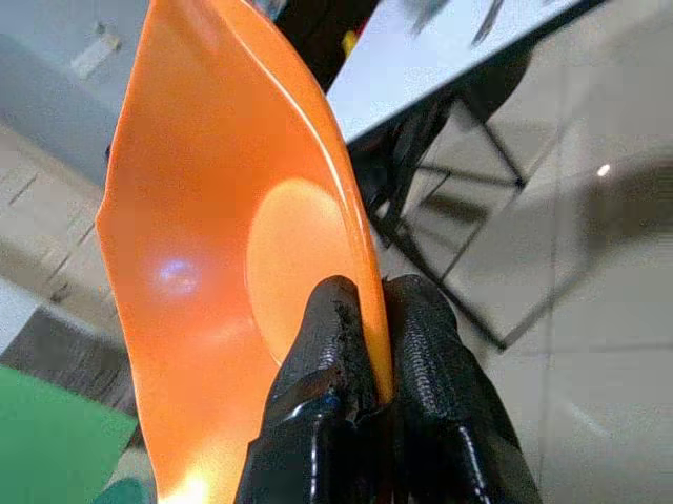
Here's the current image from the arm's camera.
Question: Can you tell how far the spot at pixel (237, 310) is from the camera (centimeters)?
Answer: 18.7

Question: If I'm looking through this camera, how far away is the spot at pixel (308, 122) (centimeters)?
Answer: 8.1

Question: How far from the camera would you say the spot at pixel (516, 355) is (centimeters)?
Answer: 97.5

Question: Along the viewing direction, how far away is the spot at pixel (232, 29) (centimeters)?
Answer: 9.6

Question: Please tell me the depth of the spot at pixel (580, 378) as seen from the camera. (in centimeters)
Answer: 86.2

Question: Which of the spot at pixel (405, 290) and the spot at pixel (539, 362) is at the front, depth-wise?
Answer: spot at pixel (405, 290)

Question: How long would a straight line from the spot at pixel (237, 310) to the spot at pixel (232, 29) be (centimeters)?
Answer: 12.1

